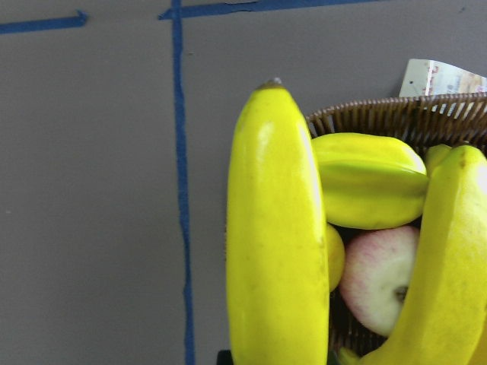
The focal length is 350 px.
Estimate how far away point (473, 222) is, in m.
0.199
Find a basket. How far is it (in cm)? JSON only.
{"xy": [452, 119], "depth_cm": 26.4}
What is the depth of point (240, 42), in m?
0.314
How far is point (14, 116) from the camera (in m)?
0.346
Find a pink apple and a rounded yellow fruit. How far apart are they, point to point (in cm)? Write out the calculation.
Pink apple: pixel (379, 256), depth ~ 23.3 cm
Rounded yellow fruit: pixel (335, 247), depth ~ 24.2 cm
Gap across the image ~ 2.7 cm
Depth gap = 24.2 - 23.3 = 0.9 cm
Distance = sqrt(gap across the image**2 + depth gap**2) = sqrt(2.7**2 + 0.9**2) = 2.8 cm
